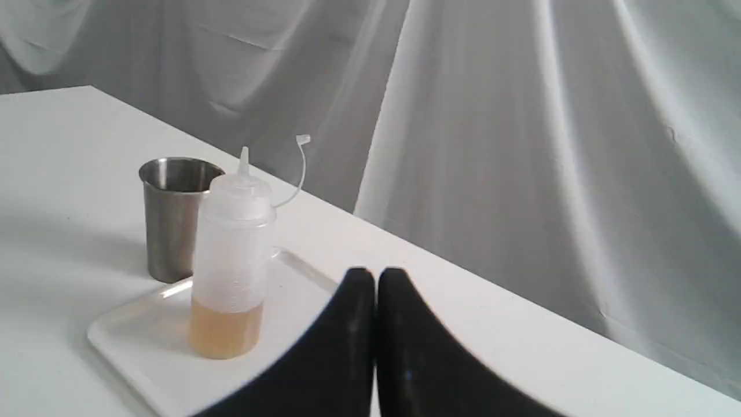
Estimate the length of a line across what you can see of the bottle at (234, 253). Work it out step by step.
Physical size ≈ 6.7 cm
Edge pixels: (195, 249), (270, 257)
Apparent size = √((270 - 195)² + (257 - 249)²) = 75 px
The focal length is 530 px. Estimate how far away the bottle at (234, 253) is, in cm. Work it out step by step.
Distance = focal length × physical size / apparent size = 530 × 6.7 / 75 = 47.3 cm
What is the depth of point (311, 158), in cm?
177.7
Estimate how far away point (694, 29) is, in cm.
114.5
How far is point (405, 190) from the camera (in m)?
1.603
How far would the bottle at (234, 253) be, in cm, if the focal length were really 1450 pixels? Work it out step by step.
Distance = focal length × physical size / apparent size = 1450 × 6.7 / 75 = 129.5 cm
